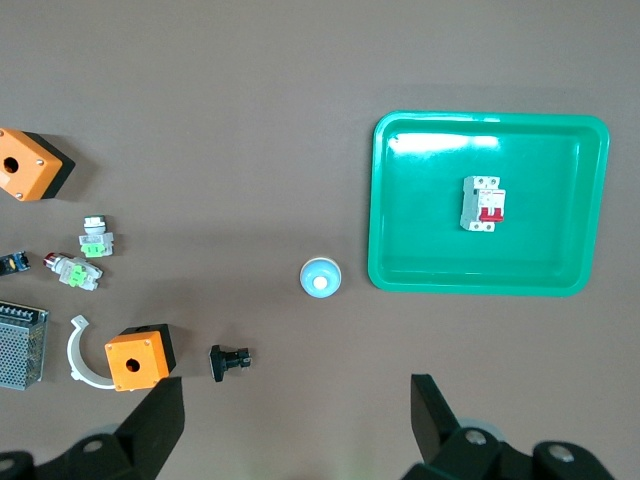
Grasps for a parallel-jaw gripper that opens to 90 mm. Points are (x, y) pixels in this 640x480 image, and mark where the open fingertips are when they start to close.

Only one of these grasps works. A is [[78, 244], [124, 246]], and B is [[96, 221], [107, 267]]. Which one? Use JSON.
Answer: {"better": "A", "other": "finger_hits_object"}

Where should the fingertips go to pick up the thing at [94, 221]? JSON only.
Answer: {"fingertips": [[96, 212], [100, 257]]}

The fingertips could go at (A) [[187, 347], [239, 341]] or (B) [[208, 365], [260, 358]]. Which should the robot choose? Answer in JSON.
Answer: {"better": "B", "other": "slips"}

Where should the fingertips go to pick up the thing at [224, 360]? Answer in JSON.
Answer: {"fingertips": [[206, 359], [259, 357]]}

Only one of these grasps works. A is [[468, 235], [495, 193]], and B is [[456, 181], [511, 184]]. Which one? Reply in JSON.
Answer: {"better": "B", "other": "finger_hits_object"}

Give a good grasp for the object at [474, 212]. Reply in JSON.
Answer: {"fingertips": [[455, 222], [509, 185]]}

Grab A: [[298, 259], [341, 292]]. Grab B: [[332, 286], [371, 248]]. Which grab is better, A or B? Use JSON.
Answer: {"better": "A", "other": "finger_hits_object"}

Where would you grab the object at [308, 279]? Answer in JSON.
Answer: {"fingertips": [[295, 272], [347, 278]]}

